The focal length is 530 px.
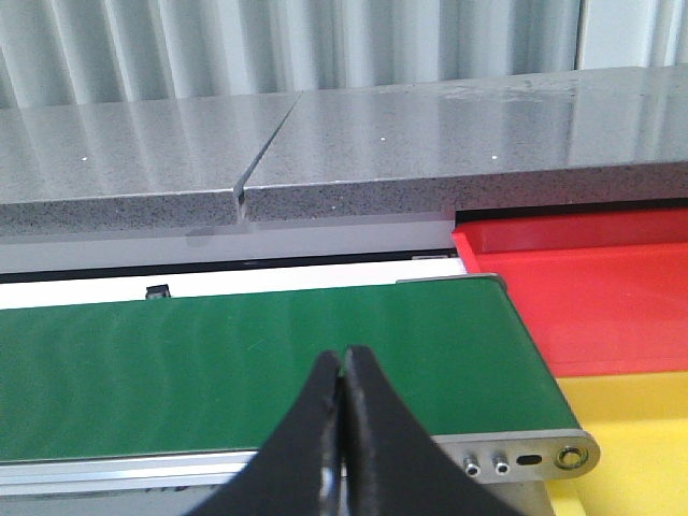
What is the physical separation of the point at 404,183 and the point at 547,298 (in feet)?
0.558

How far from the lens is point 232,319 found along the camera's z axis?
359 mm

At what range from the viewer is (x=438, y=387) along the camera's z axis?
0.284 metres

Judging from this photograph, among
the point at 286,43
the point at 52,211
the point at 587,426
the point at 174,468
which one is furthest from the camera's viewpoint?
the point at 286,43

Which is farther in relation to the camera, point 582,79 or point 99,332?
point 582,79

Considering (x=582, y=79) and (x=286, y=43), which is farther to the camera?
(x=286, y=43)

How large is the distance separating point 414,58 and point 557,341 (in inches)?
30.99

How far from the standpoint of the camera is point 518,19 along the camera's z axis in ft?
3.308

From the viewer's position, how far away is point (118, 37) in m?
1.062

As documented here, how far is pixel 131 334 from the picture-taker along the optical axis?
35.3 centimetres

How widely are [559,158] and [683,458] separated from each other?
314 millimetres

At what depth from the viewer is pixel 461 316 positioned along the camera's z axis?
343 mm

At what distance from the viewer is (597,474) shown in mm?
305

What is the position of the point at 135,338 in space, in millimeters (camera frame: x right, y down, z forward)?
(-134, 61, 350)

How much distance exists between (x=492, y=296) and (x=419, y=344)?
0.074m

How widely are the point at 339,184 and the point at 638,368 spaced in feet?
0.988

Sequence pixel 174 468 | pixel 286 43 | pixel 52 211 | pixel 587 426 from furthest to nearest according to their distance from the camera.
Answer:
pixel 286 43, pixel 52 211, pixel 587 426, pixel 174 468

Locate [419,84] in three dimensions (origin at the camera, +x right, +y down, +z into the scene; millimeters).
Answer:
(153, -312, 1028)

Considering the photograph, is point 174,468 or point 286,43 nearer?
point 174,468

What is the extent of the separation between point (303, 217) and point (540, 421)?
0.338 m

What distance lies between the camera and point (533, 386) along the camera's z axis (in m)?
0.279

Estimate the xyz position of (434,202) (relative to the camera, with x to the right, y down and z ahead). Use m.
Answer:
(0.095, -0.043, 0.532)

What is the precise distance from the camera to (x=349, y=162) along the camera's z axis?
0.586 m
